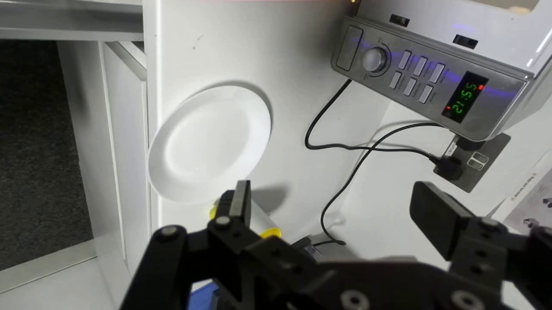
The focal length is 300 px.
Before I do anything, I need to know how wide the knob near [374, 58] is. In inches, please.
The knob near [374, 58]: about 1.3 inches.
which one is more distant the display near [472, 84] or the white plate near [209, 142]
That's the white plate.
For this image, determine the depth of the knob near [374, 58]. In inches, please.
It's 15.7 inches away.
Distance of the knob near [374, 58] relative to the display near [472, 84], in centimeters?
Looks like 12.1 centimeters.
